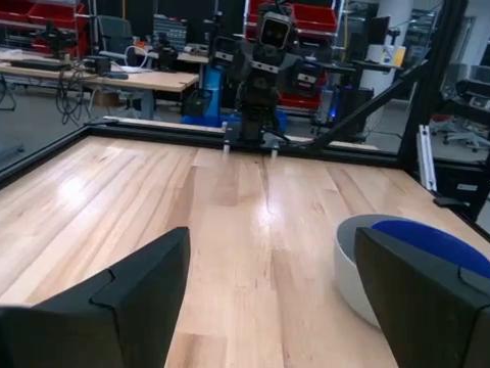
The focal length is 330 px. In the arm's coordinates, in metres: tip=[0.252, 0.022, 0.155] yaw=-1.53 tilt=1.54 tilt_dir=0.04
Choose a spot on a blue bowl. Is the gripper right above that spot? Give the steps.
Blue bowl: at (427, 238)
Going straight down, the gripper lands: below the image
Gap right in the image ~ 0.206 m
Gap up in the image ~ 0.228 m
Image right, in the arm's axes = (cos(yaw), sin(yaw)) = (cos(-1.53), sin(-1.53)) = (0.041, -0.999)
Image up, in the arm's axes = (-sin(yaw), cos(yaw)) = (0.999, 0.041)
Move = gap right * image right + gap up * image up = 0.206 * (0.041, -0.999) + 0.228 * (0.999, 0.041) = (0.236, -0.196) m
New position = tip + move = (0.252, 0.022) + (0.236, -0.196) = (0.488, -0.174) m
Distance to move = sqrt(0.236**2 + (-0.196)**2) = 0.307 m
Lined up (within 0.02 m)? 0.307 >= 0.02, so no
